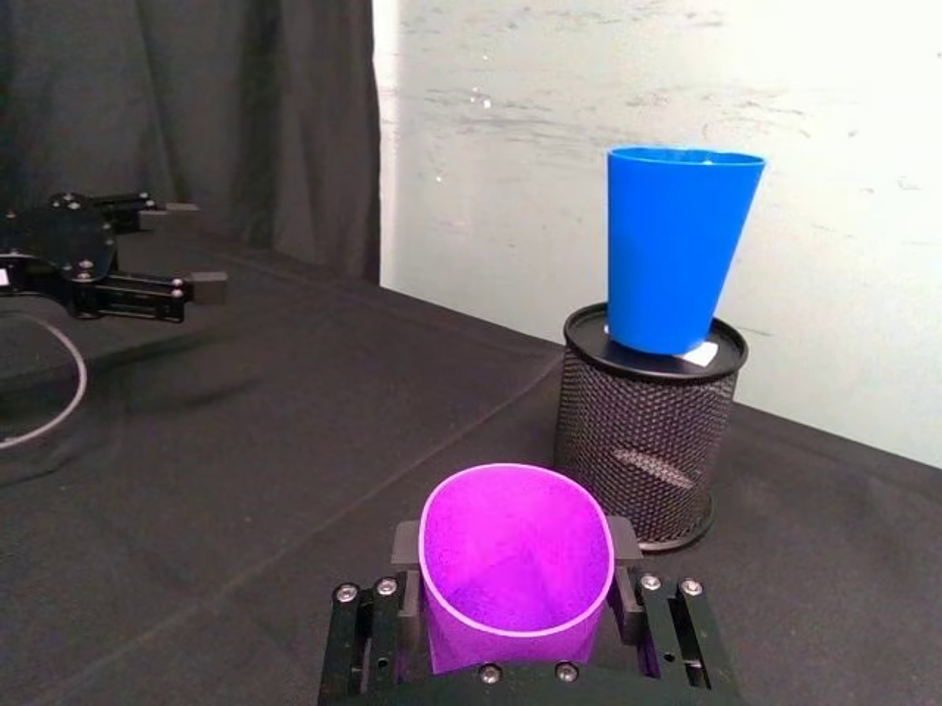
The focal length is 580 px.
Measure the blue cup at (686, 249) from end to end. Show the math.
Actual span ~ 9.1 cm
Edge pixels: (686, 150), (686, 352)
Apparent span = 352 - 150 = 202 px
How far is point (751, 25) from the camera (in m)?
0.596
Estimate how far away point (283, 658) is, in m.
0.218
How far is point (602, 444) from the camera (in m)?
0.266
